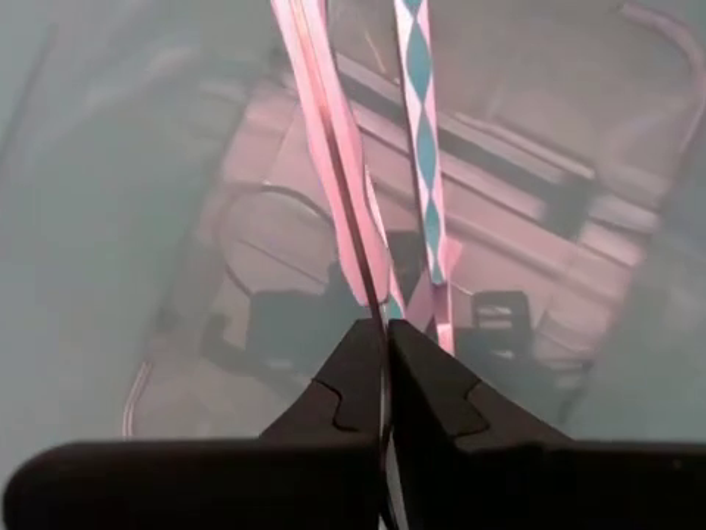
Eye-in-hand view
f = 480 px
How far does the camera sit from the spot at pixel (481, 199) in mm? Roughly is fine. Answer in a sentence.
Looking through the camera, the spot at pixel (481, 199) is about 174 millimetres away.

What's the range from the camera to the spot at pixel (506, 61) in mm? Roughly is fine. Answer in a sentence.
The photo places the spot at pixel (506, 61) at a depth of 174 millimetres.

So how far is the spot at pixel (481, 199) from the spot at pixel (465, 298) in mm? Roughly is fine. Answer in a sentence.
The actual distance between the spot at pixel (481, 199) and the spot at pixel (465, 298) is close to 36 millimetres.

Depth reading at the spot at pixel (77, 357) in mm? Roughly is fine. Answer in a sentence.
The spot at pixel (77, 357) lies at roughly 189 millimetres from the camera.

depth of the spot at pixel (555, 40)
I need it in mm. Roughly is fine. Answer in a sentence.
The spot at pixel (555, 40) sits 172 millimetres from the camera.

How far off is the spot at pixel (565, 411) from whoever took this picture in mm? Roughly is fine. Answer in a sentence.
In camera coordinates, the spot at pixel (565, 411) has a depth of 172 millimetres.

